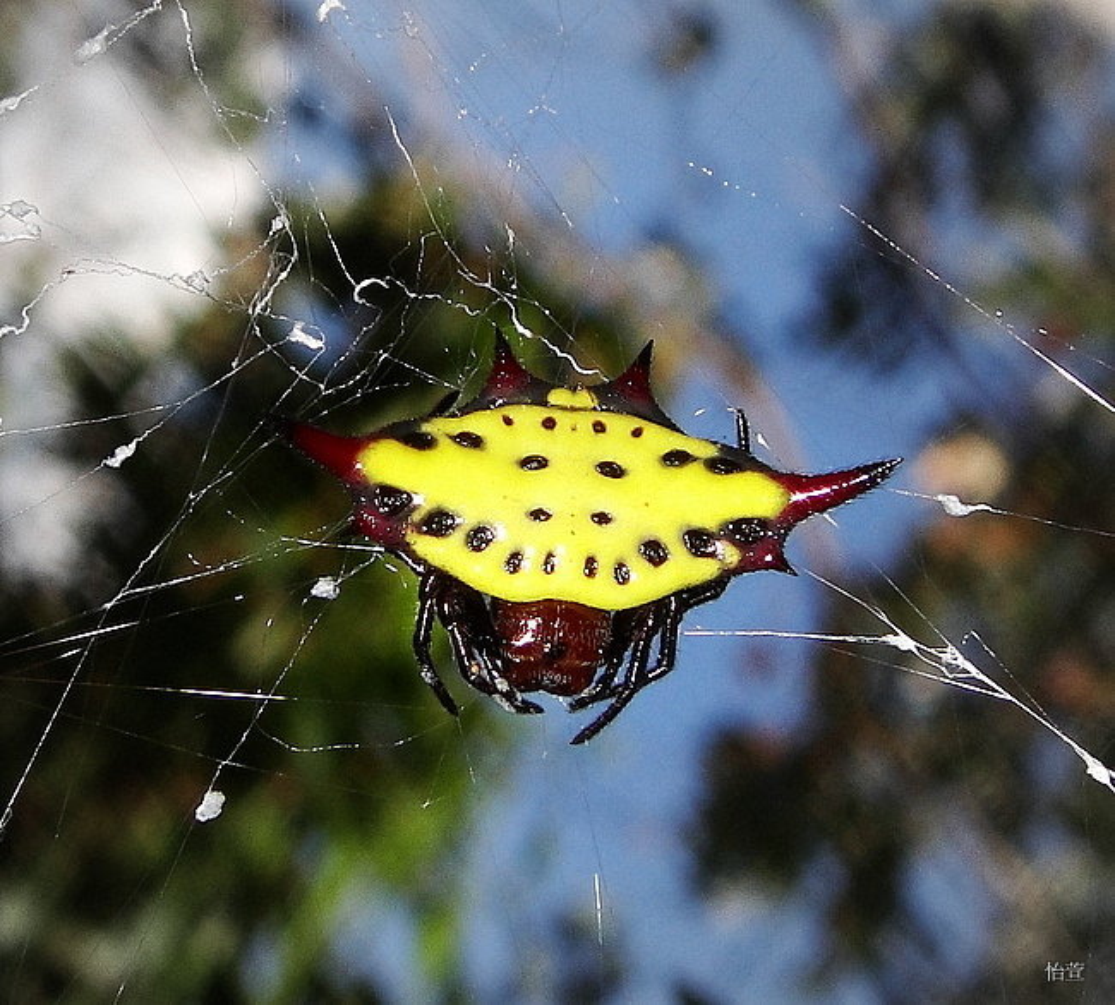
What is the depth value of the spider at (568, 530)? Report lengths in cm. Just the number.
3.8
